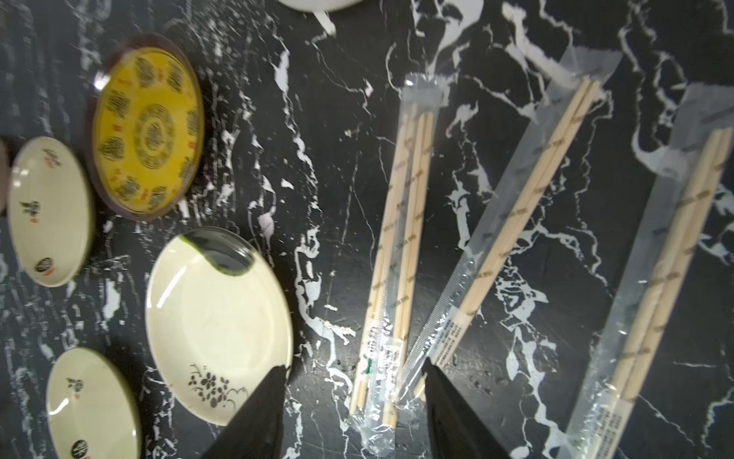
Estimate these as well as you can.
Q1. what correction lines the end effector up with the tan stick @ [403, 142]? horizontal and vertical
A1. 2.9 centimetres right; 6.3 centimetres up

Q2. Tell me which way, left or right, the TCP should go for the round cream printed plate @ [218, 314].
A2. left

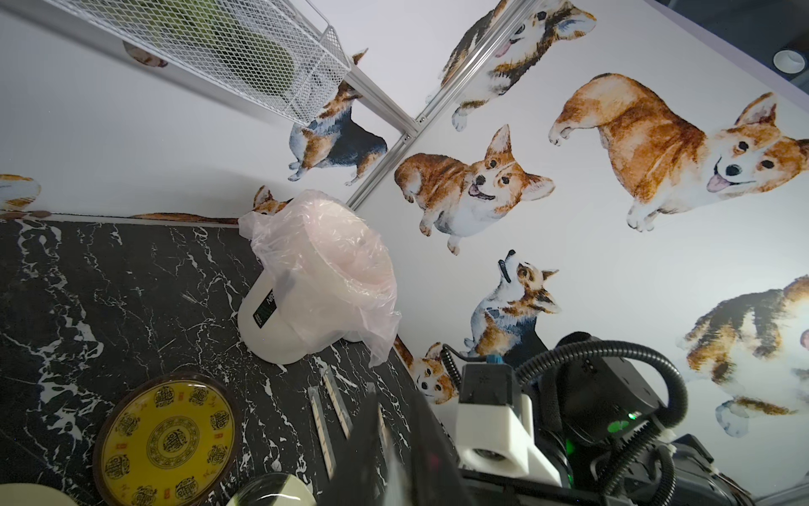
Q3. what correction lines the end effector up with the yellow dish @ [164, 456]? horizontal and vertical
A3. 27.4 centimetres left; 27.0 centimetres down

